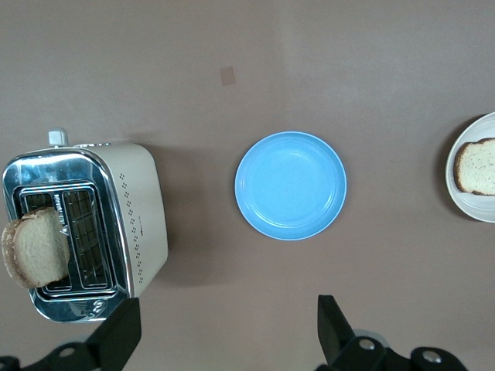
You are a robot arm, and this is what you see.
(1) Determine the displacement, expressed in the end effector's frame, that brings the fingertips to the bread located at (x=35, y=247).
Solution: left: 26.6 centimeters, down: 3.3 centimeters and forward: 21.5 centimeters
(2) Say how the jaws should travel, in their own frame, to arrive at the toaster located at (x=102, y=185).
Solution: left: 18.1 centimeters, up: 4.6 centimeters and forward: 22.6 centimeters
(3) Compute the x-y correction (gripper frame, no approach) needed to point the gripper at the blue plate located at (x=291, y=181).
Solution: right: 8.5 centimeters and up: 4.2 centimeters
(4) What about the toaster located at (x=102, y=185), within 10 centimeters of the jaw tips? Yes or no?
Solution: no
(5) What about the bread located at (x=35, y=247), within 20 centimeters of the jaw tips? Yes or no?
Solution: no
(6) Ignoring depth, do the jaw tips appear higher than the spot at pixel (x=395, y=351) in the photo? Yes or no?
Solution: yes
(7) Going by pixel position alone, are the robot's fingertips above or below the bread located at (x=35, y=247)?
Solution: below
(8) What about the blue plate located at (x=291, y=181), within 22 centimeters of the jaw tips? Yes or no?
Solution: no
